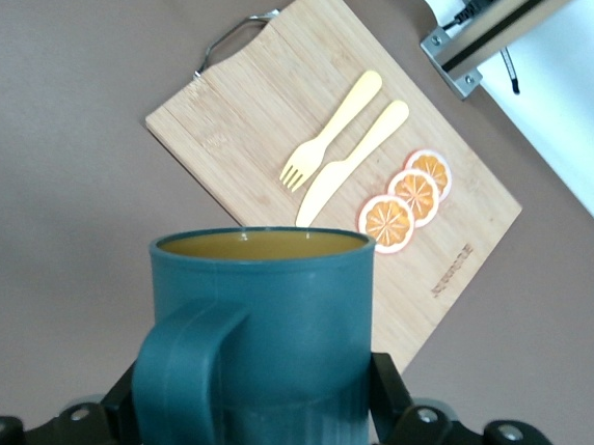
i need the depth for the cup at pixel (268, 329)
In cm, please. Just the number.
10.7

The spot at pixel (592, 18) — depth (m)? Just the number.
0.572

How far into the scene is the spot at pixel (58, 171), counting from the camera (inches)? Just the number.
12.9

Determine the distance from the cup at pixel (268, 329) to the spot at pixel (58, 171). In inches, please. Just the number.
11.7

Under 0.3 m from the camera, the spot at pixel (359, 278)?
Yes

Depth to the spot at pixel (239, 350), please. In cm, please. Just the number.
10.7

